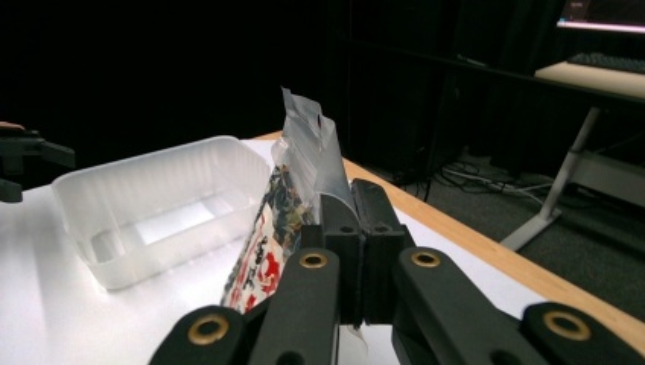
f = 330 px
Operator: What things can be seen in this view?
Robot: There is a plastic container, a patterned packet, black gripper parts, a table, a keyboard, part of a screen and some cables.
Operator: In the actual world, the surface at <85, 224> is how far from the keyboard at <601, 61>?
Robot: Around 1.57 metres
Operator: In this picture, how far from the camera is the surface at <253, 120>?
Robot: Around 1.55 metres
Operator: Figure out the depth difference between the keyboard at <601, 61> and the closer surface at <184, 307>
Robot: Around 0.82 metres
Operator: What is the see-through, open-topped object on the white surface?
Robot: It is an empty plastic container.
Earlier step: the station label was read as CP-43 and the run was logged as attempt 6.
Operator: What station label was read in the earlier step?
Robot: CP-43
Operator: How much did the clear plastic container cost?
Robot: The photo can't show what the container cost.
